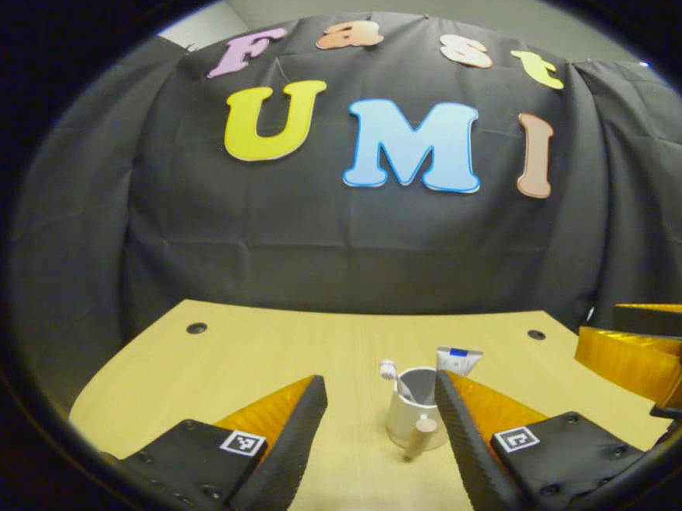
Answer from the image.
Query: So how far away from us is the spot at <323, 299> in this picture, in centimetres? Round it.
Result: about 75 centimetres
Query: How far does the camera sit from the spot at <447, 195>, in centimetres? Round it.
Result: about 63 centimetres
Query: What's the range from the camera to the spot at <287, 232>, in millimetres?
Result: about 696 millimetres
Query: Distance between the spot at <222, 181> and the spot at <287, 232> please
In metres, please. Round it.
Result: about 0.28 metres
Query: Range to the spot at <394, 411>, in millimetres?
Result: about 245 millimetres
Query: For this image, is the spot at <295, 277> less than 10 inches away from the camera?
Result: no
